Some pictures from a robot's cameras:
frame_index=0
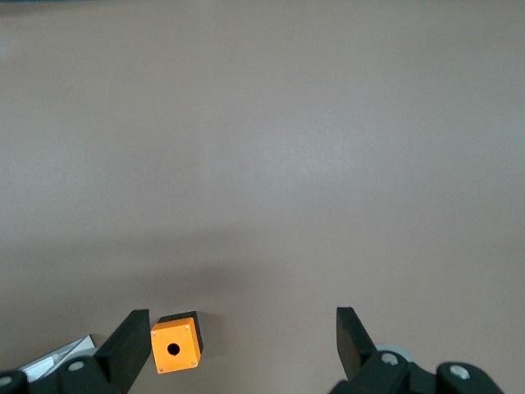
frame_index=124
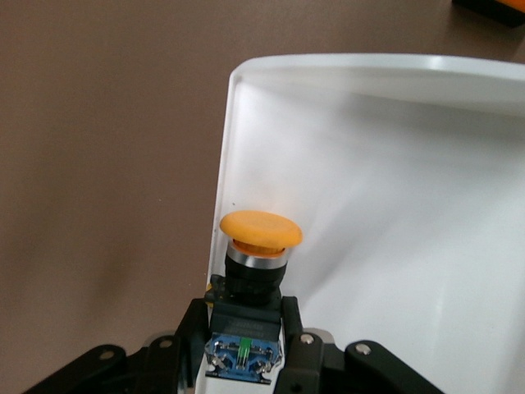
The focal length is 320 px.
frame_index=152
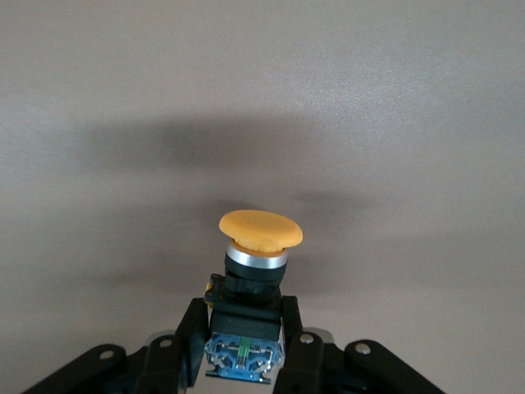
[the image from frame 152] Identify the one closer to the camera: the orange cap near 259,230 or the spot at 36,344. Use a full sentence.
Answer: Between the orange cap near 259,230 and the spot at 36,344, the lens is nearest to the orange cap near 259,230.
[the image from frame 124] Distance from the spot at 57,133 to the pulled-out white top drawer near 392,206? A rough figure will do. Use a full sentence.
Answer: distance from the pulled-out white top drawer near 392,206 to the spot at 57,133 is roughly 38 centimetres
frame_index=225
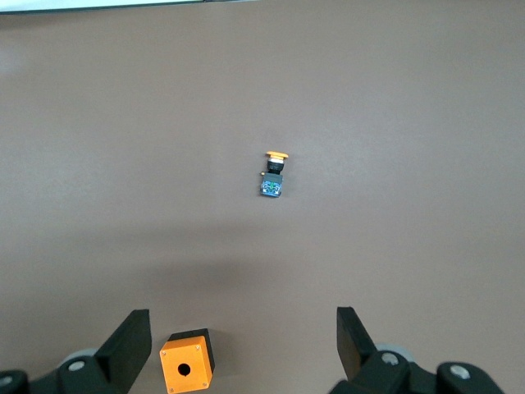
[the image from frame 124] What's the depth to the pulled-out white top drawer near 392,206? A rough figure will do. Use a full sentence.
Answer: The pulled-out white top drawer near 392,206 has a depth from the camera of 18 centimetres.
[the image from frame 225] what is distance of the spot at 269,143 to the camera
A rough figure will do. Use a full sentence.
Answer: From where the picture was taken, the spot at 269,143 is about 57 centimetres away.
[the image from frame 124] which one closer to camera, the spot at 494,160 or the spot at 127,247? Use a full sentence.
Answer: Of the spot at 494,160 and the spot at 127,247, nearest the camera position is the spot at 494,160.
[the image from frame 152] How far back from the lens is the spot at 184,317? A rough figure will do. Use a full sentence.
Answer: The distance between the lens and the spot at 184,317 is 14 centimetres.
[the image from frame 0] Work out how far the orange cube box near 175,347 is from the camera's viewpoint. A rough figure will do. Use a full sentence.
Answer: The estimated depth of the orange cube box near 175,347 from the camera is 56 centimetres.
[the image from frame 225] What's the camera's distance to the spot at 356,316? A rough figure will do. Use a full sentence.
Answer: The image puts the spot at 356,316 at a depth of 14 centimetres.
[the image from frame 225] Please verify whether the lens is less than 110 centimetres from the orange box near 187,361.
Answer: Yes
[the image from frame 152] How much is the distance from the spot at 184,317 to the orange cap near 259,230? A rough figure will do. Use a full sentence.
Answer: The real-world distance between the spot at 184,317 and the orange cap near 259,230 is approximately 5 centimetres.
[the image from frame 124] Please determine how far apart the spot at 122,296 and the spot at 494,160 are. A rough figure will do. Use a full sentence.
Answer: distance from the spot at 122,296 to the spot at 494,160 is roughly 41 centimetres
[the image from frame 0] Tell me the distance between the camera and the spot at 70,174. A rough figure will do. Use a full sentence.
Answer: The spot at 70,174 sits 60 centimetres from the camera.
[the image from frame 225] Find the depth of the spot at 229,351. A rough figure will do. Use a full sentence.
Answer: The distance between the lens and the spot at 229,351 is 59 centimetres.
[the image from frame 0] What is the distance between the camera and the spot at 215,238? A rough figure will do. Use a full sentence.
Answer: The image puts the spot at 215,238 at a depth of 61 centimetres.
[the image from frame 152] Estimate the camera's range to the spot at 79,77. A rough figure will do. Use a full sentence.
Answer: The depth at the spot at 79,77 is 18 centimetres.
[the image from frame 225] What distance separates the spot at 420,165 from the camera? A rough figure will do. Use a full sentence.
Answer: Looking through the camera, the spot at 420,165 is about 57 centimetres away.
